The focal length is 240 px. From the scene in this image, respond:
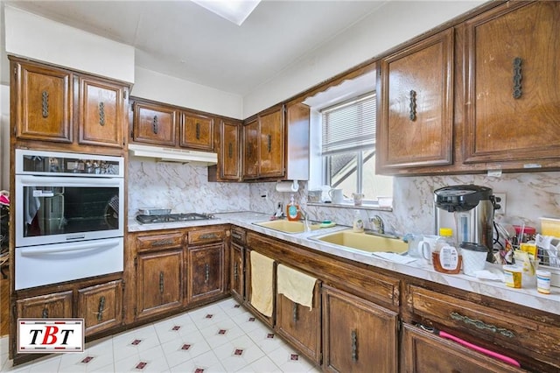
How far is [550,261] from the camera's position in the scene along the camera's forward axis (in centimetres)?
94

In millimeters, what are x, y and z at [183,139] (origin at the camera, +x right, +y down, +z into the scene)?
(-1128, -546, 2748)

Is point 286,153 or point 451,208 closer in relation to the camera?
point 451,208

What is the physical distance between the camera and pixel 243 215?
3.10 meters

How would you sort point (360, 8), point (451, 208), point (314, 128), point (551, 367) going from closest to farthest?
1. point (551, 367)
2. point (451, 208)
3. point (360, 8)
4. point (314, 128)

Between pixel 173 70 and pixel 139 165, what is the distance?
115 cm

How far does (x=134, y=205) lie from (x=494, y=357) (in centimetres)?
312

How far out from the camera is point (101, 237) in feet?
6.50

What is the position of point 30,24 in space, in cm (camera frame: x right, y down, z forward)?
(-181, -117, 171)

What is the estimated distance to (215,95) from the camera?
10.00 ft

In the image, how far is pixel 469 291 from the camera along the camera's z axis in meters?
0.97

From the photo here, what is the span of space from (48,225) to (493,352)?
8.99 feet

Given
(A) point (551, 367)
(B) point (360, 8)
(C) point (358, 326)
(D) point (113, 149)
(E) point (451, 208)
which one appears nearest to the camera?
(A) point (551, 367)

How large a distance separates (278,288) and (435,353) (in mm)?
1132

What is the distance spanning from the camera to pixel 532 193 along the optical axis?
1.23 metres

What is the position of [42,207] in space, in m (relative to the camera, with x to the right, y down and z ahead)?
(-1.76, 0.15, 1.75)

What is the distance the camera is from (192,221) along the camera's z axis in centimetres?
249

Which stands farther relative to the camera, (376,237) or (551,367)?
(376,237)

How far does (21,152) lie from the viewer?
169cm

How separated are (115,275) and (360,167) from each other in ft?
7.97

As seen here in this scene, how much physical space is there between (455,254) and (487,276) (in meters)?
0.13

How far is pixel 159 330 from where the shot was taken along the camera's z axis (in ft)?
7.03

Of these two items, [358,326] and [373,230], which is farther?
[373,230]
